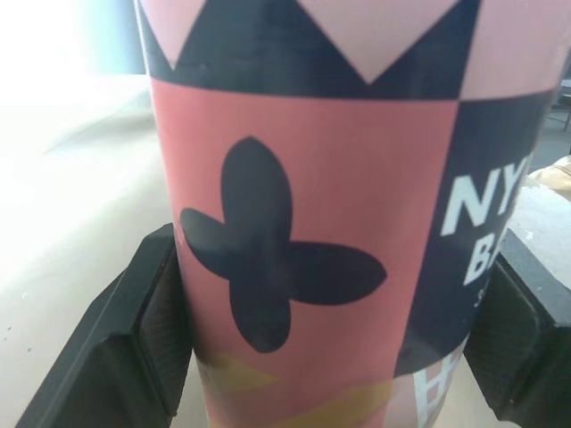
Operator: I want to know how far the spot at (528, 323) is from the camera. (in millimeters)
Robot: 57 millimeters or so.
Operator: Using depth, how far is the spot at (501, 356) from the spot at (508, 382) in millimeters?
Robot: My estimate is 4 millimeters.
Operator: Which one is closer to the lens, the spot at (112, 119) or the spot at (527, 252), in this image?
Robot: The spot at (527, 252) is closest.
Operator: What depth does the camera see the spot at (501, 356) at in millimeters?
Robot: About 64 millimeters.
Operator: How far off is the spot at (220, 392) from whoever took this picture in millimeters?
Robot: Around 68 millimeters.
Operator: Estimate the true distance between the spot at (220, 392) and the spot at (112, 119). (in millimeters)
Robot: I'd say 362 millimeters.
Operator: i need the depth for the spot at (508, 382)
(in millimeters)
Robot: Around 63 millimeters.
